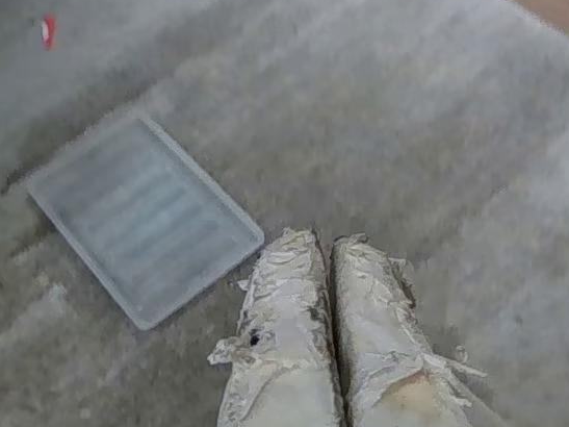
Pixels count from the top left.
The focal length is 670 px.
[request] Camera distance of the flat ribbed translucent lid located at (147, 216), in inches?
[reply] Around 32.2 in.
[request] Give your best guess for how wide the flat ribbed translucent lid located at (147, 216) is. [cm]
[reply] Probably around 18.5 cm.
